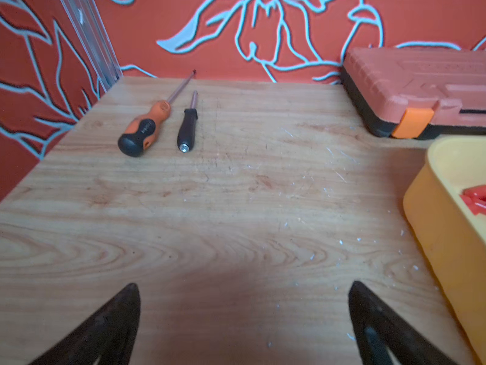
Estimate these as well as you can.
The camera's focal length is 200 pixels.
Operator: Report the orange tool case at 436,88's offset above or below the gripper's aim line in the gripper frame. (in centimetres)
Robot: up 6.2
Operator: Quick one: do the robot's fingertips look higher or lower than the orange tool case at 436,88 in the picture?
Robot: lower
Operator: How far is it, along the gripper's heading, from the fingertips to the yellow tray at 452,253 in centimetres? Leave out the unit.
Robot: 4.7
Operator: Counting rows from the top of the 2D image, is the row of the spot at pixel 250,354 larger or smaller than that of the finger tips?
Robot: larger
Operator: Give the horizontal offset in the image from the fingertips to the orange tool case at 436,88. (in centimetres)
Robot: right 26.2
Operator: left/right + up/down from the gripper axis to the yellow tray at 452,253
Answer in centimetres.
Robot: right 15.4, down 2.6
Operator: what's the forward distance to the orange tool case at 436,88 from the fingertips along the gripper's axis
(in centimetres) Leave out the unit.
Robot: 23.3
